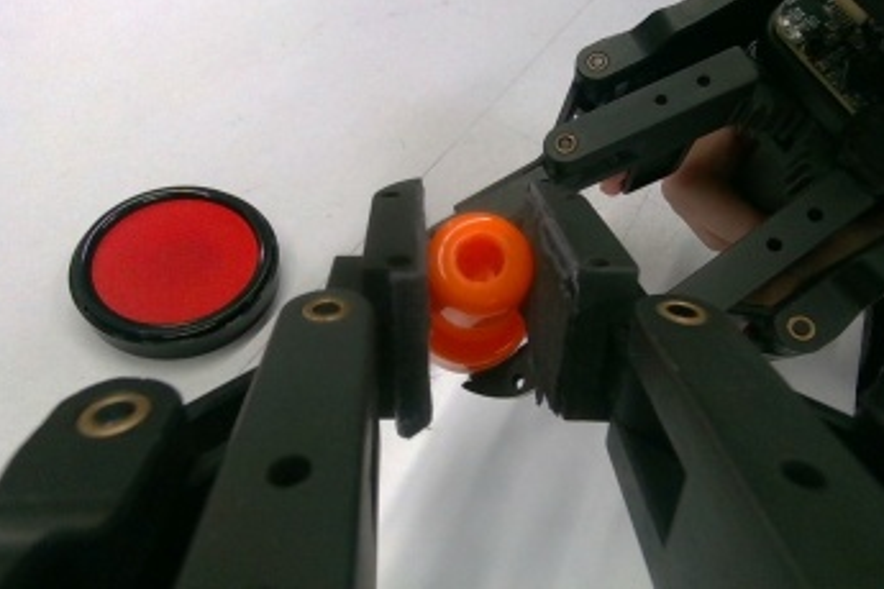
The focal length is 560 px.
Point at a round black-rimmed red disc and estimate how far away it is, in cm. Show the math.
Position in the image: (172, 267)
Edges: (70, 272), (275, 272)
Size in the image = 275 - 70 = 205 px
Real size ≈ 6.6 cm
Distance = focal length * real size / size in the image = 560 * 6.6 / 205 = 18.0 cm
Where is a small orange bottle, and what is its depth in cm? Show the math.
Position in the image: (477, 249)
Edges: (480, 213), (480, 370)
Size in the image = 370 - 213 = 157 px
Real size ≈ 3.0 cm
Distance = focal length * real size / size in the image = 560 * 3.0 / 157 = 10.7 cm
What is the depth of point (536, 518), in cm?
17.5
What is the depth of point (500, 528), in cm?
17.1
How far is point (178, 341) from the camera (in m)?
0.178
